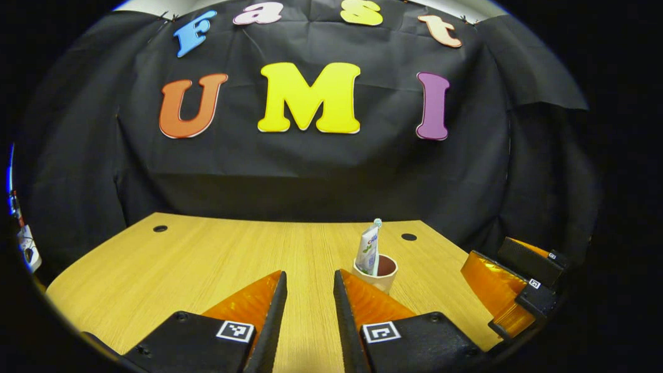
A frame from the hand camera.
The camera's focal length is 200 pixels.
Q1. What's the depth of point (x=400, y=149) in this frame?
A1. 64.5 centimetres

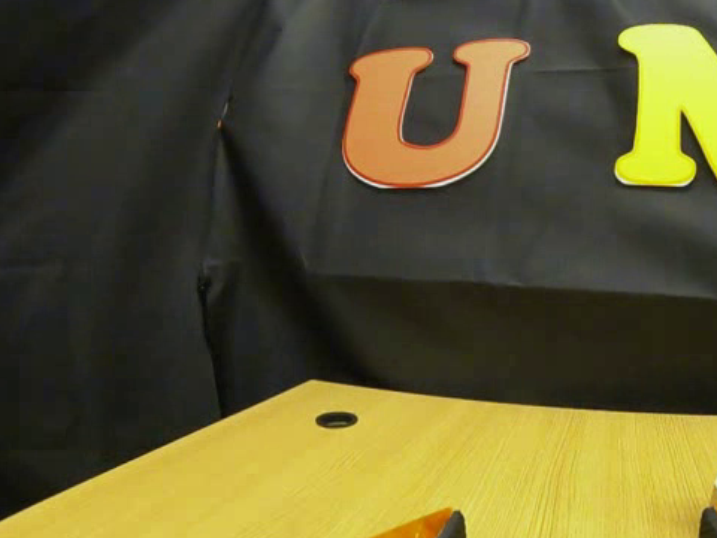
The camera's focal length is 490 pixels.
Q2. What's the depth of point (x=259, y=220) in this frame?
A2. 79.8 centimetres

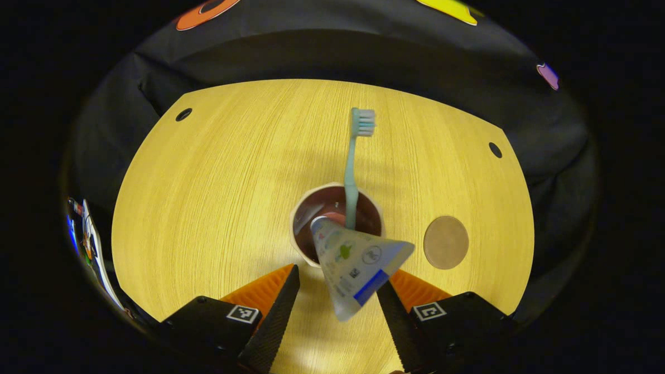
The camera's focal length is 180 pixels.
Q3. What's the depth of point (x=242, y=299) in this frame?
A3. 7.6 centimetres

